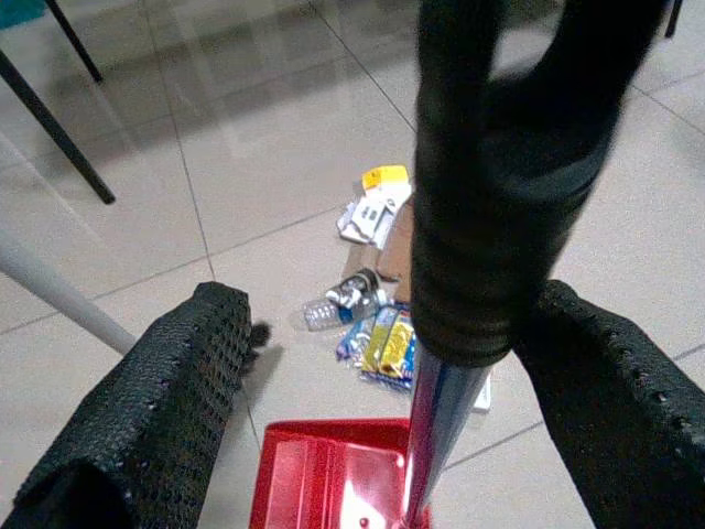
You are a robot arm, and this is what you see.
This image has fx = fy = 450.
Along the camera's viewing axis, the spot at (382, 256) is 86.4 cm out.
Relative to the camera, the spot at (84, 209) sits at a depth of 105.3 cm.
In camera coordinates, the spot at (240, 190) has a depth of 102.2 cm.
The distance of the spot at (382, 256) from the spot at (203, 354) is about 79.5 cm.
